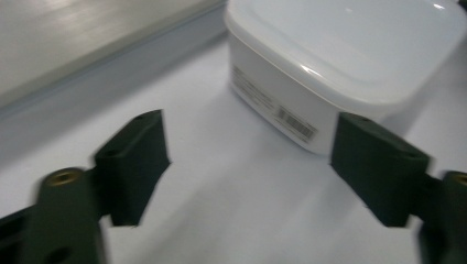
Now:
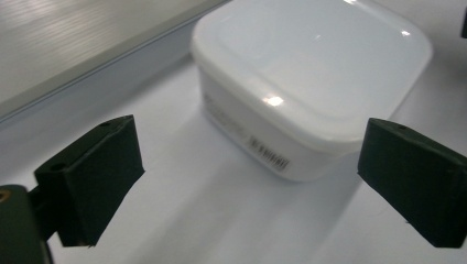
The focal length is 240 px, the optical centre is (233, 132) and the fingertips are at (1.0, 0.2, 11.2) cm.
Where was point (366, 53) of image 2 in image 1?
[398, 26]
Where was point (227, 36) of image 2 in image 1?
[261, 10]
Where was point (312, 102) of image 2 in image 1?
[345, 68]
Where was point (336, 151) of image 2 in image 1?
[372, 112]
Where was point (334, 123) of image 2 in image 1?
[367, 87]
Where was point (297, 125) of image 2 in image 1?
[330, 88]
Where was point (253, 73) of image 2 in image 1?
[287, 41]
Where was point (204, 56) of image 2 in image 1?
[239, 27]
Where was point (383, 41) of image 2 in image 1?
[416, 15]
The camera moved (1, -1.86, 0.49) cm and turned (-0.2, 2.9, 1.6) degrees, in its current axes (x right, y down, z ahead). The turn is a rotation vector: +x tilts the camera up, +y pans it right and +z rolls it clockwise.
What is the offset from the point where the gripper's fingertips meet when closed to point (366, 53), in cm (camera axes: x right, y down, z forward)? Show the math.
Same point in image 1: (398, 26)
Lens distortion: small
With the camera's turn undone = (398, 26) rotated by (0.2, -2.9, -1.6) degrees = (378, 24)
Disparity in y = 24 - 53 = -29 px
Pixels from centre = 24 - 132 = -108 px
Depth = (focal length * move down - pixels from centre * move ahead) / disparity = (240 * (-1.86) - (-108) * 0.49) / (-29) = (-446.4 - (-52.92)) / (-29) = -393.48 / (-29) = 13.6 cm
Right of the camera = (x - centre x) * depth / focal length = (366 - 233) * 13.6 / 240 = 7.5 cm
Down from the camera = (y - centre y) * depth / focal length = (53 - 132) * 13.6 / 240 = -4.5 cm
From the fingertips = (right, down, depth) - fingertips = (7.5, -4.5, 13.6) - (1.0, 0.2, 11.2) = (6.5, -4.7, 2.4) cm
If I closed now, would that point be between the fingertips? no
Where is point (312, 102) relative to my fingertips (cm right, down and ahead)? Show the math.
Same point in image 1: (345, 68)
Lens distortion: small
With the camera's turn undone = (345, 68) rotated by (0.2, -2.9, -1.6) degrees = (329, 66)
Disparity in y = 66 - 102 = -36 px
Pixels from centre = 66 - 132 = -66 px
Depth = (focal length * move down - pixels from centre * move ahead) / disparity = (240 * (-1.86) - (-66) * 0.49) / (-36) = (-446.4 - (-32.34)) / (-36) = -414.06 / (-36) = 11.5 cm
Right of the camera = (x - centre x) * depth / focal length = (312 - 233) * 11.5 / 240 = 3.8 cm
Down from the camera = (y - centre y) * depth / focal length = (102 - 132) * 11.5 / 240 = -1.4 cm
From the fingertips = (right, down, depth) - fingertips = (3.8, -1.4, 11.5) - (1.0, 0.2, 11.2) = (2.8, -1.6, 0.3) cm
If I closed now, would that point be between the fingertips? maybe
